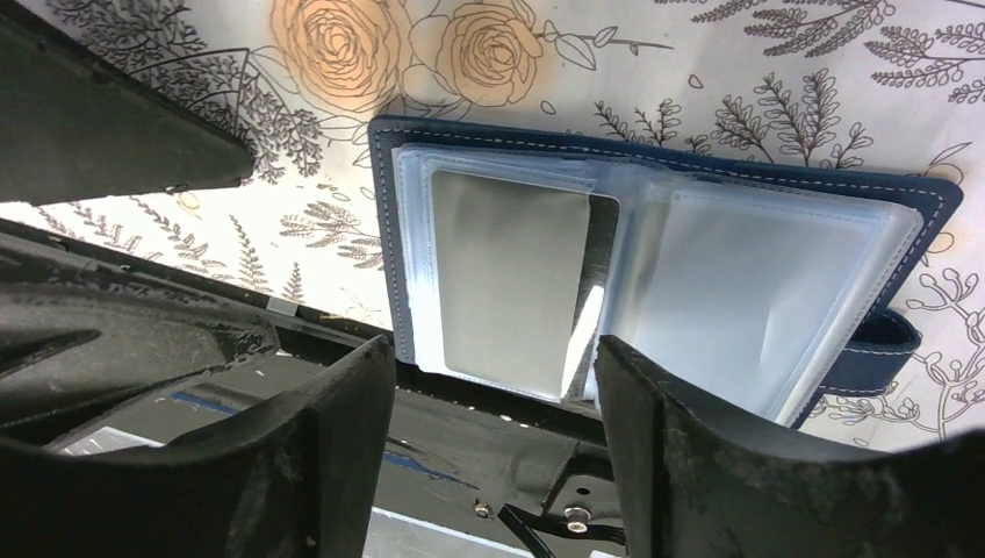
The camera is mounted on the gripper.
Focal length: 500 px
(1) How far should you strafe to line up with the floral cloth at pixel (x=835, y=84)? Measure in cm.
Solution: Right by 8.2 centimeters
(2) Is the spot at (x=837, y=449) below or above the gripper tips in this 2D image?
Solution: Below
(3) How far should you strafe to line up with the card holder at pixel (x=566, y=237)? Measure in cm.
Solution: Right by 2.1 centimeters
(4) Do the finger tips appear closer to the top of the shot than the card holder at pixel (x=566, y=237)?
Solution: No
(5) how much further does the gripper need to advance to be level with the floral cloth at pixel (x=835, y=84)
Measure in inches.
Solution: 1.3 inches
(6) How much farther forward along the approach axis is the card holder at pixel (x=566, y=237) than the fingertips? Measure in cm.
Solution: 2.3 centimeters
